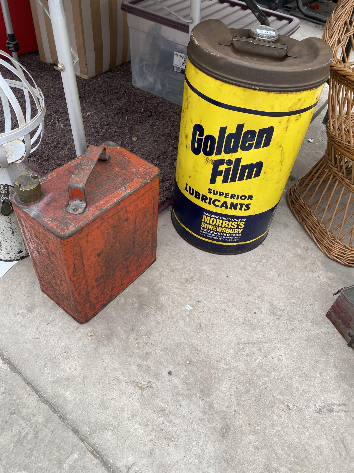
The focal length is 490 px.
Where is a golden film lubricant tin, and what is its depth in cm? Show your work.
Location: (242, 131)
Opposite edges: (209, 250), (268, 27)
Apparent span = √((268 − 209)² + (250 − 27)²) = 231 px
Real span ≈ 47.9 cm
Distance from the camera = focal length × real span ÷ apparent span = 490 × 47.9 ÷ 231 = 101.6 cm
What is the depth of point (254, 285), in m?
1.205
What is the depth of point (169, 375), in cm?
102.1
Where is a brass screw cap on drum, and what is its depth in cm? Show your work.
Location: (264, 33)
Opposite edges: (249, 29), (277, 36)
Apparent span = √((277 − 249)² + (36 − 29)²) = 29 px
Real span ≈ 5.9 cm
Distance from the camera = focal length × real span ÷ apparent span = 490 × 5.9 ÷ 29 = 99.7 cm
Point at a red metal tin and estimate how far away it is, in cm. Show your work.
Location: (94, 231)
Opposite edges: (61, 307), (124, 149)
Apparent span = √((124 − 61)² + (307 − 149)²) = 170 px
Real span ≈ 33.8 cm
Distance from the camera = focal length × real span ÷ apparent span = 490 × 33.8 ÷ 170 = 97.4 cm
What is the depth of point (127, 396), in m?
0.985
